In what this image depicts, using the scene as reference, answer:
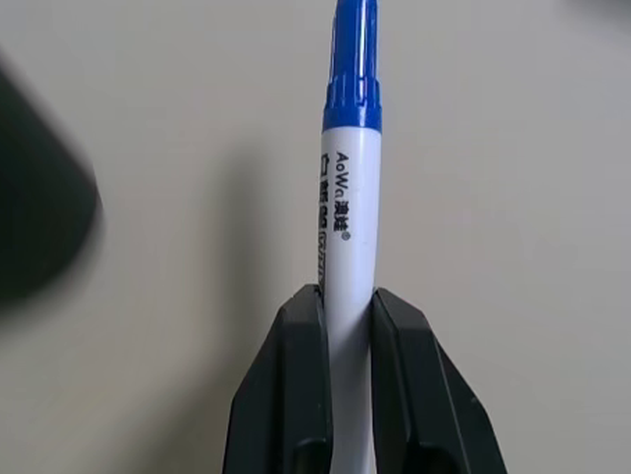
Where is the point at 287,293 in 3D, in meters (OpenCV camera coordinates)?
(-0.009, 0.017, 0.166)

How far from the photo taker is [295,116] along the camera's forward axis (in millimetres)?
180

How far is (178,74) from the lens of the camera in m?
0.183

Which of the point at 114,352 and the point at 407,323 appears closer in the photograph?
the point at 407,323

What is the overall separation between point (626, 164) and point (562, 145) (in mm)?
21

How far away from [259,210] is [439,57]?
78 millimetres

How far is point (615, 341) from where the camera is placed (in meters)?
0.165

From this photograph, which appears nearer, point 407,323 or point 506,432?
point 407,323

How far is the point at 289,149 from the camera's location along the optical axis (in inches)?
7.00

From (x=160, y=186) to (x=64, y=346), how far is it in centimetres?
5.7

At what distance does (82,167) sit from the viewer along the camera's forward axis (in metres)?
0.173

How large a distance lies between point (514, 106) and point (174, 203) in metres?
0.113

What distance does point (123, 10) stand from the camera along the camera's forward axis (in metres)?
0.188

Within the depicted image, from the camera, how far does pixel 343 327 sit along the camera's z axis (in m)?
0.116

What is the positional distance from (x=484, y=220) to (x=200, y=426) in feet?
0.349

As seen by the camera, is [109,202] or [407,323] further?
[109,202]

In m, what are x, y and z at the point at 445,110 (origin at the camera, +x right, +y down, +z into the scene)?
(0.042, -0.040, 0.182)

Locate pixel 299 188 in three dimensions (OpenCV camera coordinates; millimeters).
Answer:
(-5, -15, 175)

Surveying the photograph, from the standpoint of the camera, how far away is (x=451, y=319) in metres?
0.166

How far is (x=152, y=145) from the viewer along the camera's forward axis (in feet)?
0.580

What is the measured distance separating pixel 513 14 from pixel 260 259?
4.60 inches
